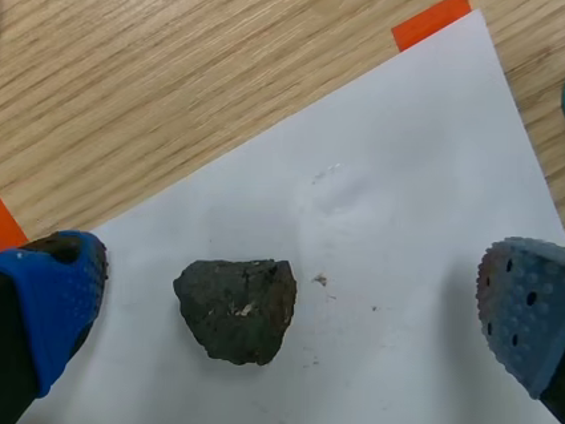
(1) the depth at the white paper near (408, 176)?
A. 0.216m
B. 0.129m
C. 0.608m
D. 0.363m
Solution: B. 0.129m
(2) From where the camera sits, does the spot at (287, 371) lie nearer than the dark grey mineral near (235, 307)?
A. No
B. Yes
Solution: A. No
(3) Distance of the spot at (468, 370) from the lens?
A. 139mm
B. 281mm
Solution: A. 139mm
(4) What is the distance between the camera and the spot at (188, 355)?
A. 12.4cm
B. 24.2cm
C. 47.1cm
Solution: A. 12.4cm
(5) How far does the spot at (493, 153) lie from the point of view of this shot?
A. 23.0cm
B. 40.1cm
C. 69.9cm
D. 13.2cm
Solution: D. 13.2cm
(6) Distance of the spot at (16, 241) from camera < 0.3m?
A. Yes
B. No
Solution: A. Yes
